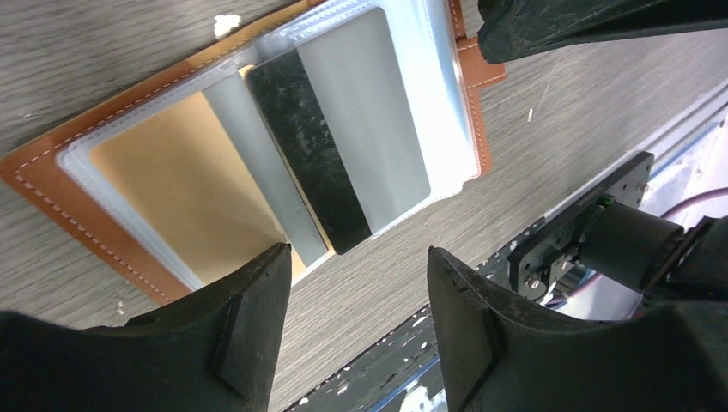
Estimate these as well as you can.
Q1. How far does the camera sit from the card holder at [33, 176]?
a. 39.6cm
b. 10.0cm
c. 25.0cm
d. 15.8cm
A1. b. 10.0cm

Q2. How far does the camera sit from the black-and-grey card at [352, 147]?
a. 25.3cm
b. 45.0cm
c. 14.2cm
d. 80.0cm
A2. c. 14.2cm

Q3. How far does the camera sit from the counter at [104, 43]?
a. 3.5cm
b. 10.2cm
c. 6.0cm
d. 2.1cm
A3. b. 10.2cm

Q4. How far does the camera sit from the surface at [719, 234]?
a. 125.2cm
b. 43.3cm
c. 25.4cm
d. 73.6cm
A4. c. 25.4cm

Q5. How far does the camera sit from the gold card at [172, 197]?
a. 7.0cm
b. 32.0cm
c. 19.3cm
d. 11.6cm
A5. d. 11.6cm

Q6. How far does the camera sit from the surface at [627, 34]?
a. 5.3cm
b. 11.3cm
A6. b. 11.3cm

